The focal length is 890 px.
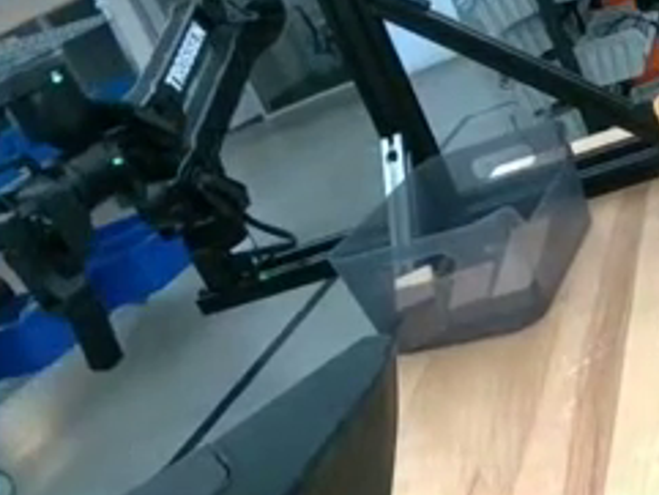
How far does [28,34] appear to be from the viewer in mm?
4494

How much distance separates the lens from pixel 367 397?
3.43 inches

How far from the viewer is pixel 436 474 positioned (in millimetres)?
456

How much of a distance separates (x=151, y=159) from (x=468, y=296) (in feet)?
1.423

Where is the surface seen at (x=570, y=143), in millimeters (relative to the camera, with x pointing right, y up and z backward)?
(190, 82, -677)

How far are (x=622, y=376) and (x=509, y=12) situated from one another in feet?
7.296

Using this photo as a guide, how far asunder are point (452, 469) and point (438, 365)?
0.405ft

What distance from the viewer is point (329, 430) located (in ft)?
0.259

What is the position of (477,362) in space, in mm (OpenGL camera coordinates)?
(93, -72, -549)

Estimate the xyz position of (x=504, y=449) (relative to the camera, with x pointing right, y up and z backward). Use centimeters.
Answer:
(9.0, -10.3, -44.5)

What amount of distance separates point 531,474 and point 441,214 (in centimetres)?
34.2

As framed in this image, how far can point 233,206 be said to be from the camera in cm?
89.9

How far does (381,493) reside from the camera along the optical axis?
0.312 ft

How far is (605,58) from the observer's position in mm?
2600

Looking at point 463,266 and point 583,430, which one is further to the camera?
point 463,266

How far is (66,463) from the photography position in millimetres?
2711

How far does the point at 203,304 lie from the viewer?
914mm

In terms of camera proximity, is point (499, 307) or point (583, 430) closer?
point (583, 430)

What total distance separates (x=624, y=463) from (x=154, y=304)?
364.3 centimetres

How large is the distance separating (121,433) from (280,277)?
2.004 metres
